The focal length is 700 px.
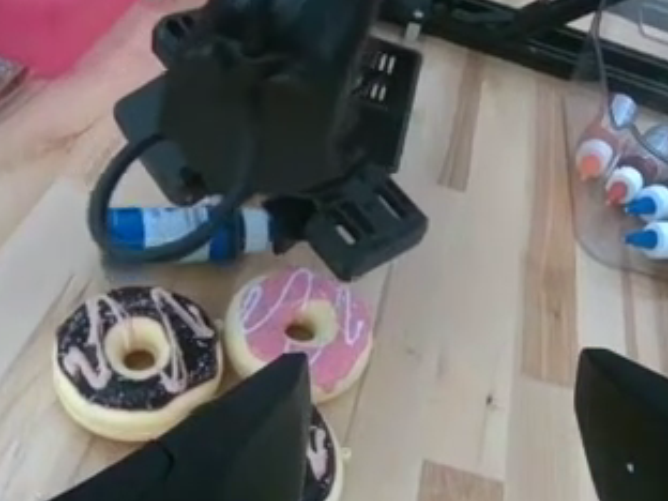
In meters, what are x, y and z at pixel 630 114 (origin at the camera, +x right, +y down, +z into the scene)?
(0.254, -0.117, 0.575)

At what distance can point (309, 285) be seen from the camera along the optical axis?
40.1cm

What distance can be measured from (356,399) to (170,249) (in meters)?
0.13

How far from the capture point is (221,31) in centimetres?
22.3

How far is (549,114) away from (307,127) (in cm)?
45.5

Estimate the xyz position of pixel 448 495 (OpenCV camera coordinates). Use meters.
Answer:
(0.061, 0.130, 0.361)

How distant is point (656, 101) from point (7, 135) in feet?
1.87

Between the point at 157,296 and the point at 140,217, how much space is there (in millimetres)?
52

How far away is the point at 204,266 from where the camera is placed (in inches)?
17.14

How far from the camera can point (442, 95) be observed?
2.016 feet

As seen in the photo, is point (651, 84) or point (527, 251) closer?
point (527, 251)

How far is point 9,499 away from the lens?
323 millimetres

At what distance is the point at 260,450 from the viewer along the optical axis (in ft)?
0.25

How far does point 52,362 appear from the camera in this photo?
0.37m

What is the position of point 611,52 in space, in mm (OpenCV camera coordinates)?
(266, -190, 644)

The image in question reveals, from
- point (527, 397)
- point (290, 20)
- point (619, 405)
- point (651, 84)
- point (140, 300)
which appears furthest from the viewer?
point (651, 84)

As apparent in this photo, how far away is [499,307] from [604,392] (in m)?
0.37

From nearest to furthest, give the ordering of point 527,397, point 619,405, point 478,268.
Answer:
point 619,405
point 527,397
point 478,268

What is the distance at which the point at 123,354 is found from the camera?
0.35m

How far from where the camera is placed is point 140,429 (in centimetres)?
33.9

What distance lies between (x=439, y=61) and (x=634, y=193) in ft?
0.77

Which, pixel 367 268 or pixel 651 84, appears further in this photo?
pixel 651 84

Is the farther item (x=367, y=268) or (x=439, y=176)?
(x=439, y=176)
